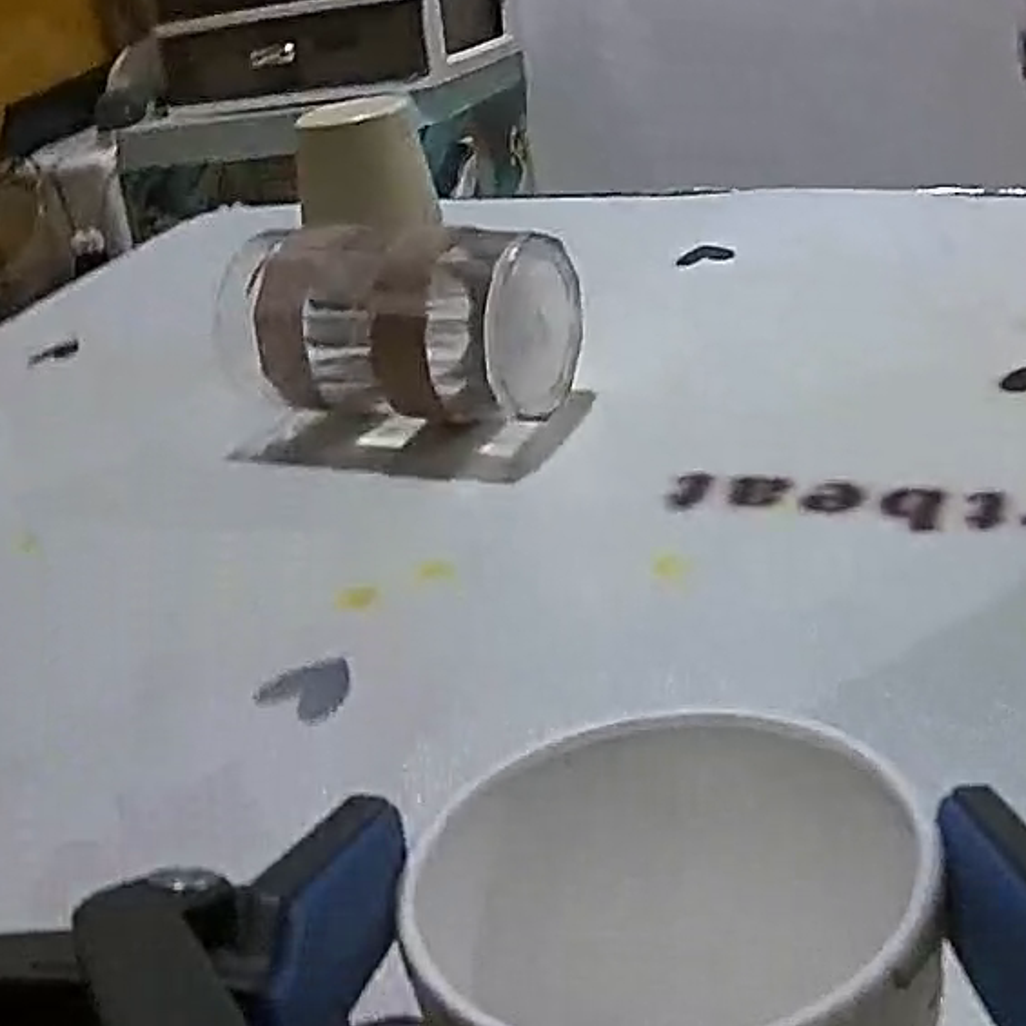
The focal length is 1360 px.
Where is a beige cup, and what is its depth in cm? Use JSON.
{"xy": [362, 171], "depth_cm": 59.4}
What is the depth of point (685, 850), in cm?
14.1
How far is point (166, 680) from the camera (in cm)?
38.2
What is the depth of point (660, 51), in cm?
135.6
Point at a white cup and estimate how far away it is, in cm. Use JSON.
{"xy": [674, 934], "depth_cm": 14.0}
